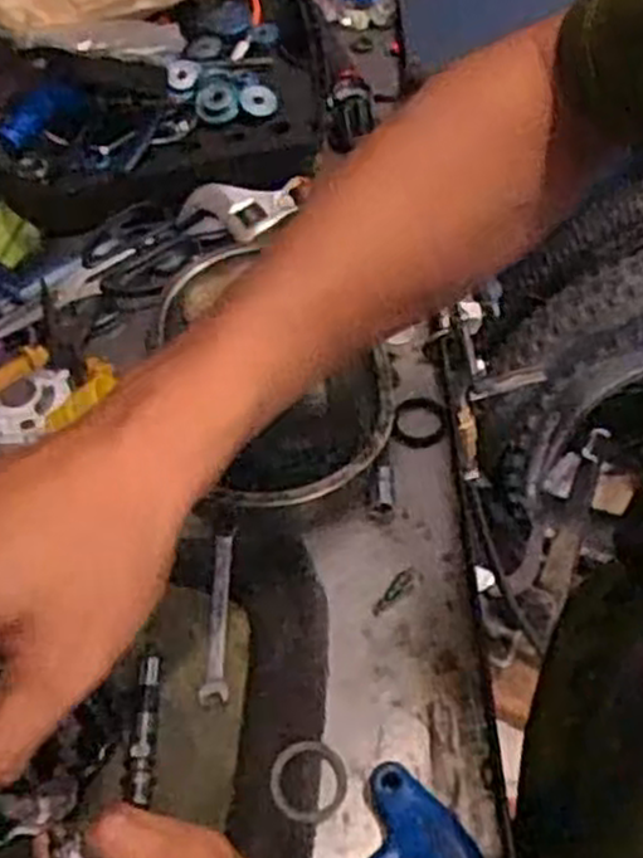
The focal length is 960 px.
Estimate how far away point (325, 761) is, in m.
0.482
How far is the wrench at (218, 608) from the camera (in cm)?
54.6
